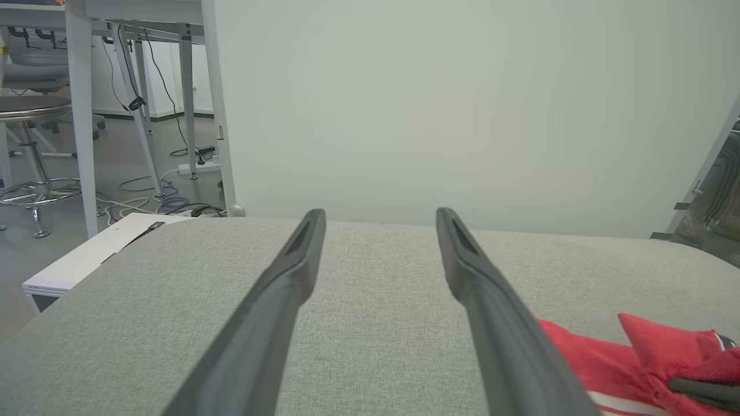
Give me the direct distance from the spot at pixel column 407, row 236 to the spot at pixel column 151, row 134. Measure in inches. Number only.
105.0
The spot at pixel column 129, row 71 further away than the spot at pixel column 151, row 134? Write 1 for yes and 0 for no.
0
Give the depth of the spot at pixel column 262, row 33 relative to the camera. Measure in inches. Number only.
23.3
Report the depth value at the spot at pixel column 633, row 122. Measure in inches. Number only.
24.6
